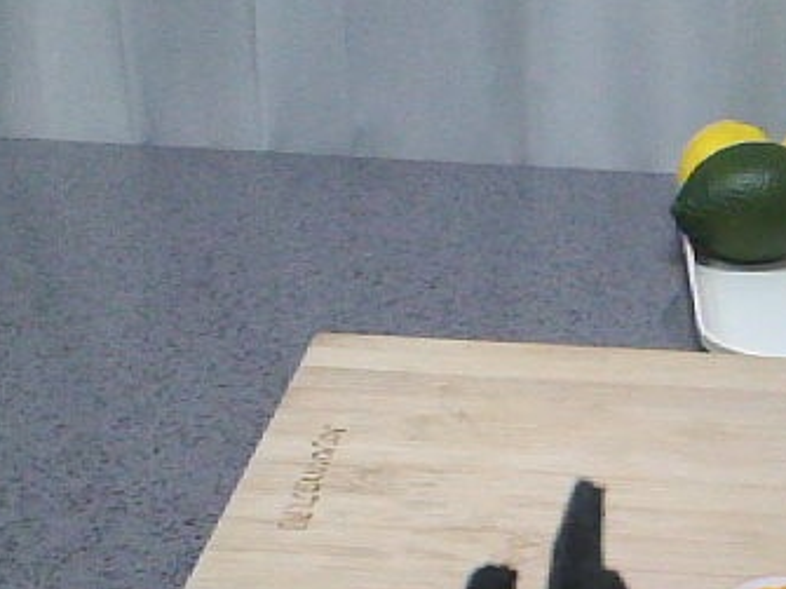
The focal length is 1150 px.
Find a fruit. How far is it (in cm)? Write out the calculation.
Pixel: (751, 205)
Opposite edges: (724, 148), (779, 260)
Size in pixels = sqrt((779 - 724)^2 + (260 - 148)^2) = 125 px
Actual size: about 6.9 cm
Distance = focal length * actual size / size in pixels = 1150 * 6.9 / 125 = 63.5 cm
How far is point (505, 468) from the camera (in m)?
0.43
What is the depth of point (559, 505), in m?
0.41
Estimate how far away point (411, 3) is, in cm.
76.7
